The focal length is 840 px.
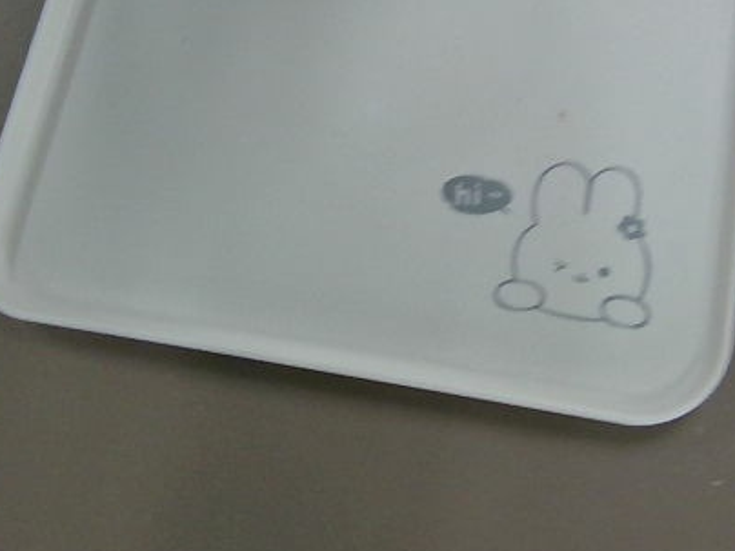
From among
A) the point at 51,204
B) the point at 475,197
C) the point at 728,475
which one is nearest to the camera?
the point at 728,475

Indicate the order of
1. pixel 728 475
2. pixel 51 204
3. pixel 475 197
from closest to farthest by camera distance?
pixel 728 475 < pixel 475 197 < pixel 51 204

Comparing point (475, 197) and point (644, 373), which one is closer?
point (644, 373)

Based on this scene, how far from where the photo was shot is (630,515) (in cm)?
30.7

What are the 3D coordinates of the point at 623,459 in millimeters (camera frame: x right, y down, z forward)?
(95, 68, 311)

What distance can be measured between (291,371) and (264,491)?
46mm

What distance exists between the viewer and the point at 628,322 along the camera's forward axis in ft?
1.045

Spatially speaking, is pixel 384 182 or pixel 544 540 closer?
pixel 544 540

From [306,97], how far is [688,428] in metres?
0.204

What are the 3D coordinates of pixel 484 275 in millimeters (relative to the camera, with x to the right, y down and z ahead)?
(47, 0, 332)

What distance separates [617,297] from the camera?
1.055 ft

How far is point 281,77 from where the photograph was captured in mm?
365

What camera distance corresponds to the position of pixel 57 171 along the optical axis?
0.373m

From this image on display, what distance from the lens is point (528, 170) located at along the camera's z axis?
33.7cm

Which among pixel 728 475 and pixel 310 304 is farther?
pixel 310 304

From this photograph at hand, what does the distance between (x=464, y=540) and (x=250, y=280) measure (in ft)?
0.430

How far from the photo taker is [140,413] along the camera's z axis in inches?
13.67

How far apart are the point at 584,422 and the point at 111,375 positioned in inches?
7.40

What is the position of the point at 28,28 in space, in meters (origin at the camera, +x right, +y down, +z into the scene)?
(-0.155, -0.113, 0.392)

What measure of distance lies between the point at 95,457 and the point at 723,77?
0.294m

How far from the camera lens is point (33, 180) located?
37.4 centimetres

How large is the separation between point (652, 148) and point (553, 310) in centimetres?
7.8

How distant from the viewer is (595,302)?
0.322 meters
